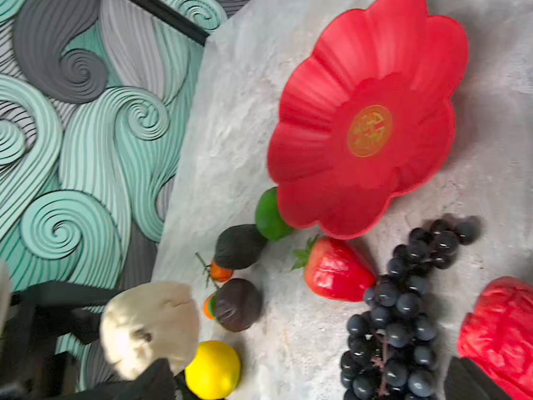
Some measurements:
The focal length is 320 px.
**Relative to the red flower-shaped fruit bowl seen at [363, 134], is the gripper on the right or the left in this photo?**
left

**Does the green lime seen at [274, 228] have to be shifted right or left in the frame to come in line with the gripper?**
right

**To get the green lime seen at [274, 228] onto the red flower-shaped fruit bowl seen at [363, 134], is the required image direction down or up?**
up

